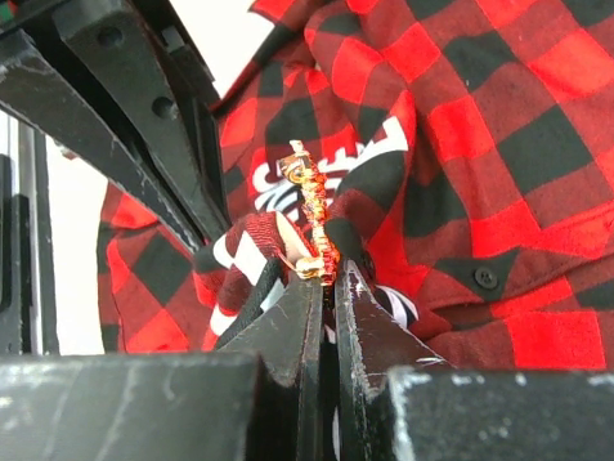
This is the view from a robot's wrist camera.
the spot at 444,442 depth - 3.1 cm.
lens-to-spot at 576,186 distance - 24.8 cm.
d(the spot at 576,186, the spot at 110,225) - 33.3 cm.
